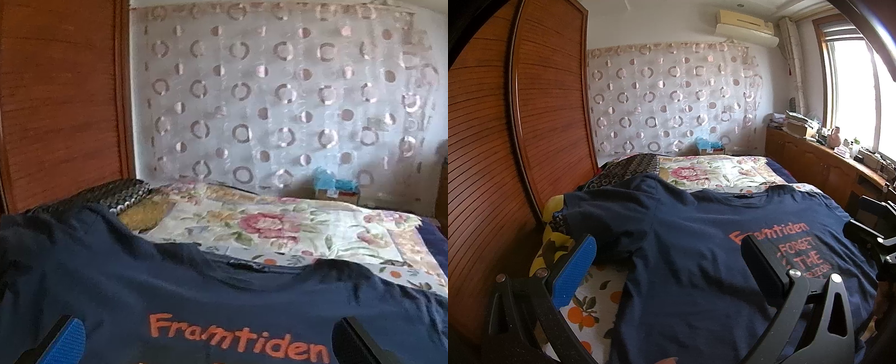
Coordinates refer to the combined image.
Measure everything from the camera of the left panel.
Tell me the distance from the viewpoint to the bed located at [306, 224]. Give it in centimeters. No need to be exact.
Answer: 118 centimeters
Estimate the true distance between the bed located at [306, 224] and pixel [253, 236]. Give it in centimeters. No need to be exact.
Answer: 26 centimeters
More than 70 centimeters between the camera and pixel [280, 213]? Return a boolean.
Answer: true
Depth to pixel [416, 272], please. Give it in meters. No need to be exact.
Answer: 0.38 meters
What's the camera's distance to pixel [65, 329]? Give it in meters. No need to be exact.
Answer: 0.09 meters
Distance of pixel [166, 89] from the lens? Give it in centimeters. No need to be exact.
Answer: 214 centimeters
